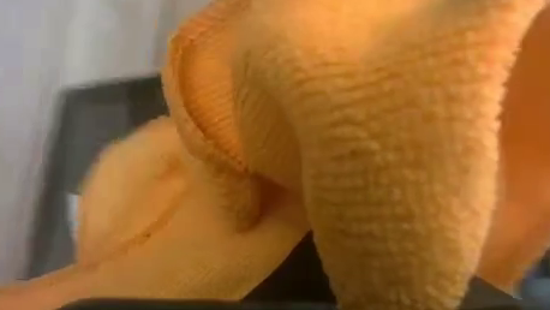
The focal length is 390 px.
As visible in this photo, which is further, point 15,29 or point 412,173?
point 15,29

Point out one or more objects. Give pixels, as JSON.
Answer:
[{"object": "cloth", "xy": [389, 275]}]

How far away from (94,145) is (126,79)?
0.163 ft

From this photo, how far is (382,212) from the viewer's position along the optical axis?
0.060 m

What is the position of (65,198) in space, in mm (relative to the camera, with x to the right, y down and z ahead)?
(-114, 24, 224)

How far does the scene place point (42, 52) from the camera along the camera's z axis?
9.25 inches

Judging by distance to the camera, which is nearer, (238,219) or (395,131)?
(395,131)

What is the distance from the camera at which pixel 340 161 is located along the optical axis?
0.063 metres

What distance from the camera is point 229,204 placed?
4.28 inches

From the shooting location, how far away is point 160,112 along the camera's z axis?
267 millimetres

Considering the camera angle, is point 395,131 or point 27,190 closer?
point 395,131

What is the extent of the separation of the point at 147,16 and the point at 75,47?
0.186ft

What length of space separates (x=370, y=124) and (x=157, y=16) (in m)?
0.264

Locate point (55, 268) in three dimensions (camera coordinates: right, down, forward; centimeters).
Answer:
(-11.3, 5.9, 21.3)

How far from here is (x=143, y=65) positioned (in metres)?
0.270

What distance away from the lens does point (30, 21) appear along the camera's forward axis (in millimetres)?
235

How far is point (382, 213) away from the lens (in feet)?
0.198
